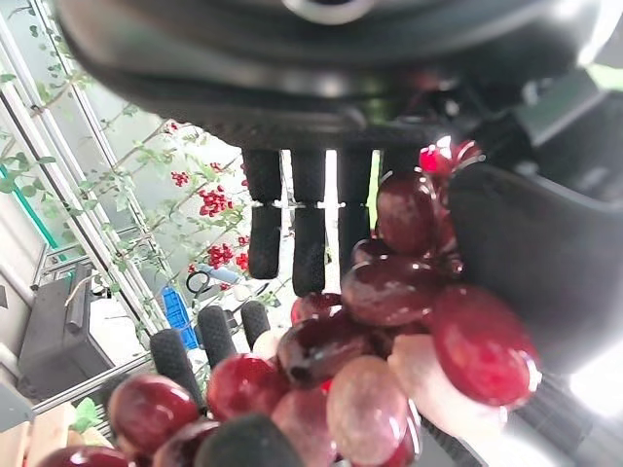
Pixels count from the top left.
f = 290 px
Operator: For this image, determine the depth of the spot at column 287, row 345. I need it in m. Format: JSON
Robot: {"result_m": 0.106}
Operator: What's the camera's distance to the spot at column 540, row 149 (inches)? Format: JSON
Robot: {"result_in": 2.4}
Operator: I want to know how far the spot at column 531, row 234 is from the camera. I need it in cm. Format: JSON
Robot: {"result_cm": 6.6}
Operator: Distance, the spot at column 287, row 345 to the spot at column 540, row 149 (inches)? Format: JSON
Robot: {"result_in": 3.6}
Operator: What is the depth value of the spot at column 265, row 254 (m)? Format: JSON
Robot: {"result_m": 0.149}
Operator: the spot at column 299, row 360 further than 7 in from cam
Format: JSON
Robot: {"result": false}
